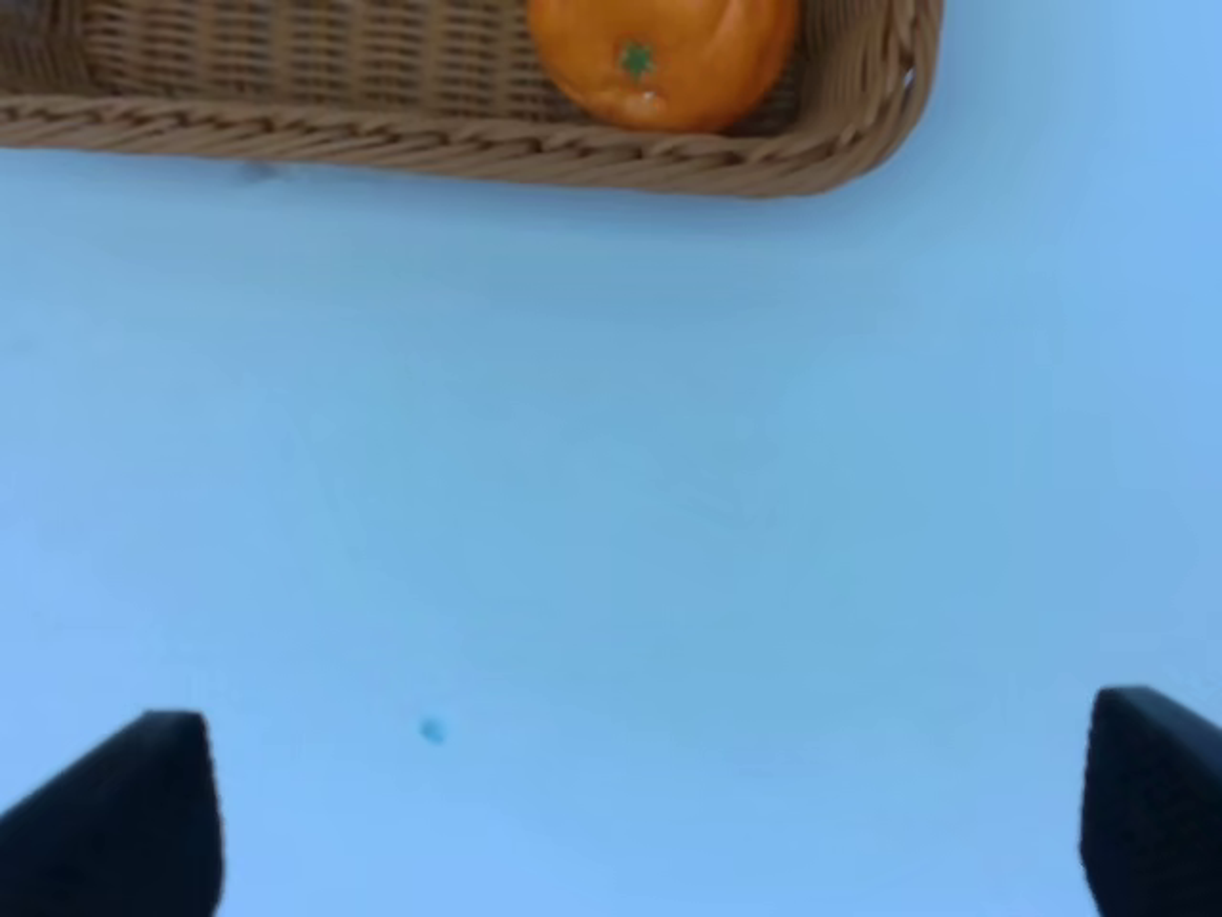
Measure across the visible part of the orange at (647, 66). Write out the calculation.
Real size ≈ 7.2 cm
Opposite edges: (545, 66), (785, 66)
Size in the image = 785 - 545 = 240 px
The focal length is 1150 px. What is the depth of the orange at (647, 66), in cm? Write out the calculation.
Depth = focal length · real size / size in the image = 1150 · 7.2 / 240 = 34.5 cm
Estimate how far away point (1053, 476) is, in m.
0.364
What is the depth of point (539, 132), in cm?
33.2
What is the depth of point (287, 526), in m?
0.379
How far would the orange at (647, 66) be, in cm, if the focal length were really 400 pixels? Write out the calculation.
Depth = focal length · real size / size in the image = 400 · 7.2 / 240 = 12.0 cm
